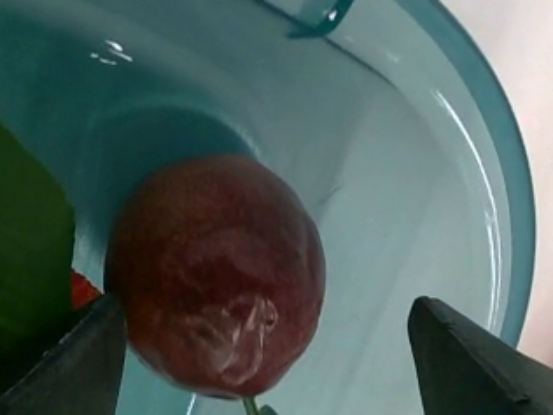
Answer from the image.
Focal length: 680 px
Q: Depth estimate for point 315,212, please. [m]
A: 0.225
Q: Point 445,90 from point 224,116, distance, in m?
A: 0.077
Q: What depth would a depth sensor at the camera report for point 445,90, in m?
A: 0.228
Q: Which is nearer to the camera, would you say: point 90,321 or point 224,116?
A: point 90,321
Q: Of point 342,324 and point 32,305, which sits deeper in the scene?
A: point 342,324
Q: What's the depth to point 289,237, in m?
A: 0.166
